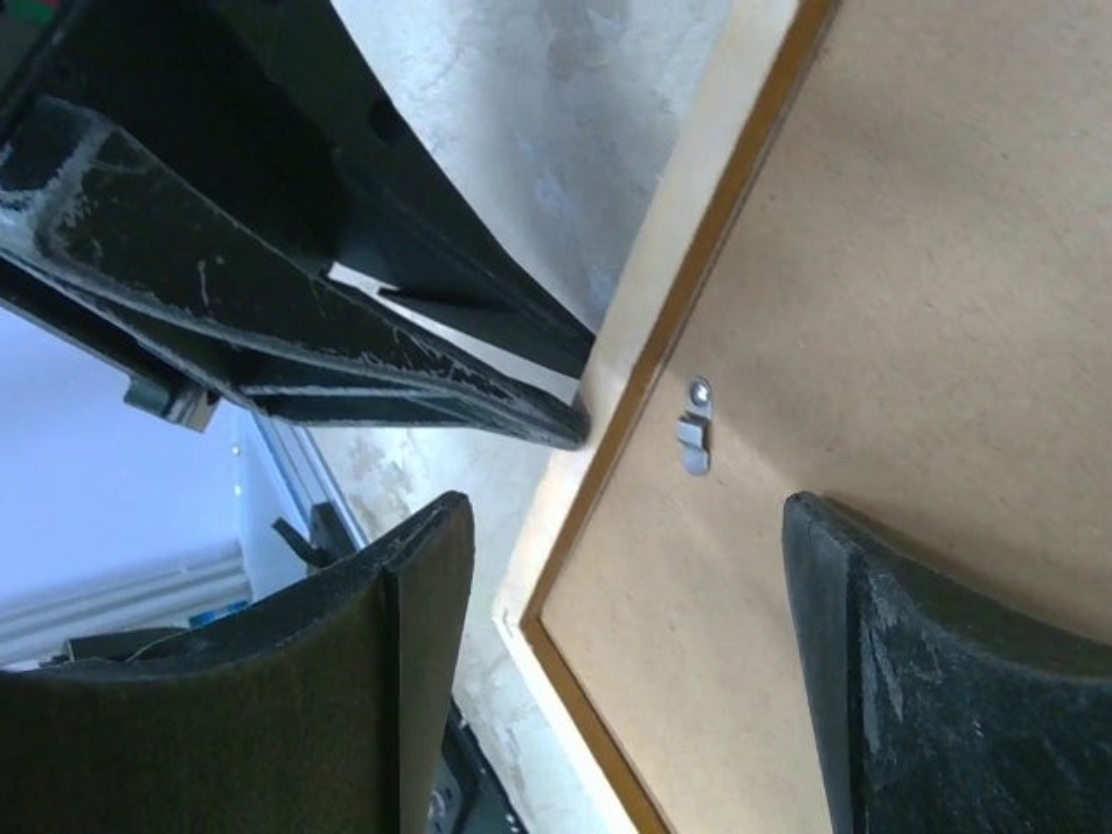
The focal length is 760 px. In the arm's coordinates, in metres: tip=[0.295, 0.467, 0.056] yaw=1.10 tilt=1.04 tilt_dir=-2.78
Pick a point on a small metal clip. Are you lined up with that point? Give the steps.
Small metal clip: at (695, 417)
Going straight down, the gripper lands at: (736, 475)
Error right in the picture ≈ -0.012 m
Error up in the picture ≈ 0.011 m
Picture right, in the arm's axes = (cos(yaw), sin(yaw)) = (cos(1.10), sin(1.10)) = (0.454, 0.891)
Picture up, in the arm's axes = (-sin(yaw), cos(yaw)) = (-0.891, 0.454)
Move = error right × picture right + error up × picture up = -0.012 × (0.454, 0.891) + 0.011 × (-0.891, 0.454) = (-0.015, -0.006) m
Goal = tip + move = (0.295, 0.467) + (-0.015, -0.006) = (0.280, 0.461) m
Length of the move = √((-0.015)² + (-0.006)²) = 0.016 m
Lined up (within 0.02 m)? 0.016 < 0.02, so yes
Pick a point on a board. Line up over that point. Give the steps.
Board: at (1019, 337)
Going straight down, the gripper lands at: (736, 475)
Error right in the picture ≈ 0.057 m
Error up in the picture ≈ 0.038 m
Picture right, in the arm's axes = (cos(yaw), sin(yaw)) = (cos(1.10), sin(1.10)) = (0.454, 0.891)
Picture up, in the arm's axes = (-sin(yaw), cos(yaw)) = (-0.891, 0.454)
Move = error right × picture right + error up × picture up = 0.057 × (0.454, 0.891) + 0.038 × (-0.891, 0.454) = (-0.008, 0.068) m
Goal = tip + move = (0.295, 0.467) + (-0.008, 0.068) = (0.287, 0.535) m
Length of the move = √((-0.008)² + 0.068²) = 0.068 m
Lined up before the move (within 0.02 m)? 0.068 ≥ 0.02, so no
